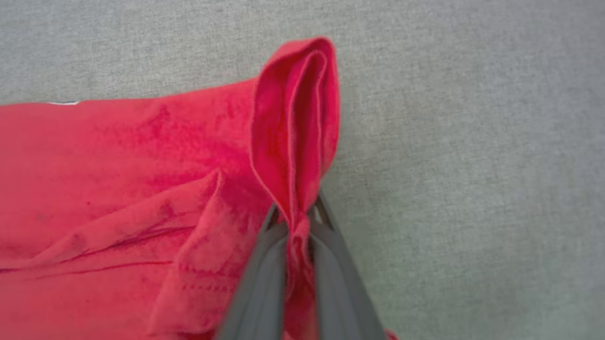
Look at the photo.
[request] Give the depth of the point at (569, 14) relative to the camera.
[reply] It's 14.4cm away.
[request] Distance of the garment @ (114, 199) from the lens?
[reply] That's 12.4cm.
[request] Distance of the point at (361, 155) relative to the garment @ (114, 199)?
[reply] I get 12.2cm.
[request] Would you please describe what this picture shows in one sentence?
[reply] A gripper with dark jaws is pinching and lifting part of a red piece of fabric that lies on a grey, woven-looking surface.
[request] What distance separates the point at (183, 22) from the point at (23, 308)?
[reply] 16.9cm or so.
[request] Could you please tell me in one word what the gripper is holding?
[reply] Fabric
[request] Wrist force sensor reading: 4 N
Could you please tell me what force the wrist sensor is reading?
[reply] The wrist force sensor is reading 4 N.
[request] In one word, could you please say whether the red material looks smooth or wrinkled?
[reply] Wrinkled
